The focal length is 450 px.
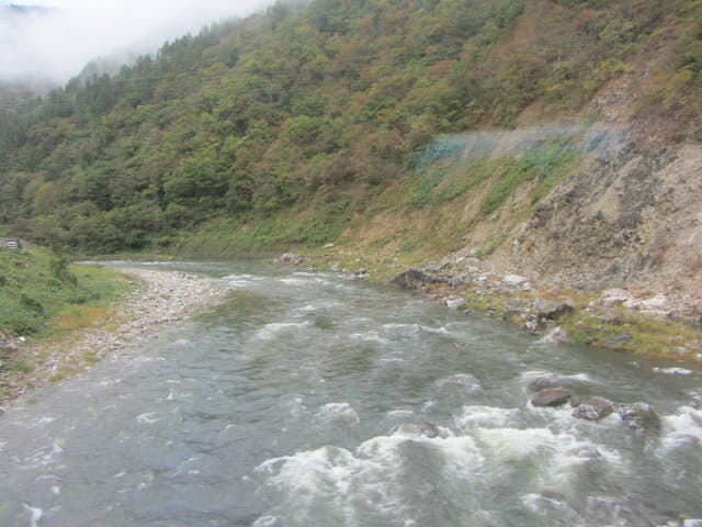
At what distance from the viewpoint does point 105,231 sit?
5434cm

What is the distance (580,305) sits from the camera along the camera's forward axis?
1431 cm

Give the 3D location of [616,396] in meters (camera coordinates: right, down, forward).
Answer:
(5.34, 2.68, 9.12)

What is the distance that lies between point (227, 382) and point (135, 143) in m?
73.5

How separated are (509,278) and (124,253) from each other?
4843 centimetres

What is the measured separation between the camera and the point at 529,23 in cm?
3494

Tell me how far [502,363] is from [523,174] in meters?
17.0

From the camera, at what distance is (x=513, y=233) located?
21.7 metres

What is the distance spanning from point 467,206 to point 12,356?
78.7 ft

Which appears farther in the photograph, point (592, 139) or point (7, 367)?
point (592, 139)

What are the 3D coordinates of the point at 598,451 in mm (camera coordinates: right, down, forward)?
(3896, 2963, 7152)

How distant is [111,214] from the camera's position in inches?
2211

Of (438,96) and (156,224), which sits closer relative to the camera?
(438,96)

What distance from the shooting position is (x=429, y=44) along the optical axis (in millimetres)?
51188

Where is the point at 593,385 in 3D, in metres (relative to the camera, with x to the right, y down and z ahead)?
(5.18, 2.61, 9.68)

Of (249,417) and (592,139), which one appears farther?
(592,139)

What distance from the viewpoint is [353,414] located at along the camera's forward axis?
8.73 meters

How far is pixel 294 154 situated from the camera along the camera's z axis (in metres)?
51.3

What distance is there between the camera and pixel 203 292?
2272cm

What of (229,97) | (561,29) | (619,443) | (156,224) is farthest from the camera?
(229,97)

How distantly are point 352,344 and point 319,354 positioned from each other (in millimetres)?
1213

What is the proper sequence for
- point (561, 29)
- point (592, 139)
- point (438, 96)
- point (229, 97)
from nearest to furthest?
point (592, 139) → point (561, 29) → point (438, 96) → point (229, 97)

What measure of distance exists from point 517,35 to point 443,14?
2005 cm
